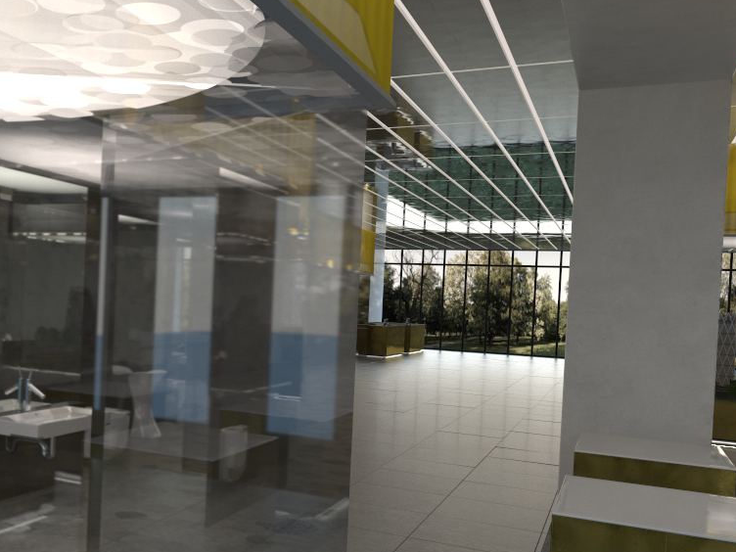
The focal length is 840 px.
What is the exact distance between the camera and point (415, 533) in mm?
9526

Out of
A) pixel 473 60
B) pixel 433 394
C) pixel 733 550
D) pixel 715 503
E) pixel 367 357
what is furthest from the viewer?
pixel 367 357

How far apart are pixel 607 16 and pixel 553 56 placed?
3313 millimetres

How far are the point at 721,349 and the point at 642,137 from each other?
1102cm

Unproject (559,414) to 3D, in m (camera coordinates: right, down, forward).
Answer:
(4.44, 3.42, 22.47)

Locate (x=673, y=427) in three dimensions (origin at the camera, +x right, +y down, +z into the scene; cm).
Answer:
(359, 188, 1169)

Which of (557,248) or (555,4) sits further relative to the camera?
(557,248)

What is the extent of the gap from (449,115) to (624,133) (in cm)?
455

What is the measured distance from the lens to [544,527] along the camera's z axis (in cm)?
1051

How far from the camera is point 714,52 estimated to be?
1057 centimetres

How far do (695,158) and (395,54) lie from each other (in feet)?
12.6

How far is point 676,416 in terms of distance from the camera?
38.4ft

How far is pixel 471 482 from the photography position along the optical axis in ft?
42.0

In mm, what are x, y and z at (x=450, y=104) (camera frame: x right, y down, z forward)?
(1289, -2864, 15139)

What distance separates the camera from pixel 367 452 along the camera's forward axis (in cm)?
1446

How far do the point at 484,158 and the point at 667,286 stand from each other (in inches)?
363

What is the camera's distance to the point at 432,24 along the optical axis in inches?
430

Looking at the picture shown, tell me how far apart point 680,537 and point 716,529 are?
0.30 m

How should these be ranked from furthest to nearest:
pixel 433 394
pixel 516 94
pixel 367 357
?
pixel 367 357, pixel 433 394, pixel 516 94

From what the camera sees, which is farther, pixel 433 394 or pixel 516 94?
pixel 433 394

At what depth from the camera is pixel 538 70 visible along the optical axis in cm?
1318

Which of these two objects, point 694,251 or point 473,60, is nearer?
point 694,251

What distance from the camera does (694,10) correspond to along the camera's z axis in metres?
9.12
